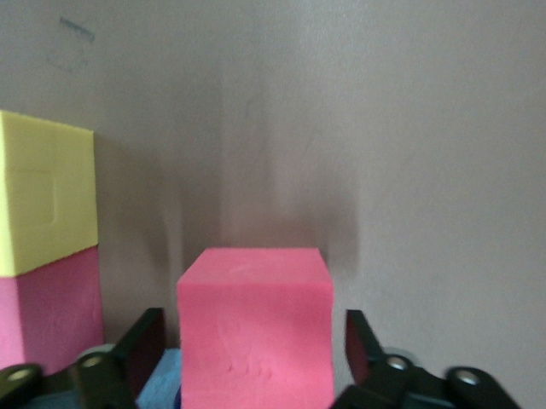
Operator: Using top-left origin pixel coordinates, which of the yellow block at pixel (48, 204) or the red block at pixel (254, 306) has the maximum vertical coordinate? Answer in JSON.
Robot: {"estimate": "the red block"}
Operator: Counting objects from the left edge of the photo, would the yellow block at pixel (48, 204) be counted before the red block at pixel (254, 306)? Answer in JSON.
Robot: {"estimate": "yes"}
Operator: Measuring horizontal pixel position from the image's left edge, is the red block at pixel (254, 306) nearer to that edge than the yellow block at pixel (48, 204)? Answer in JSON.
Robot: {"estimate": "no"}
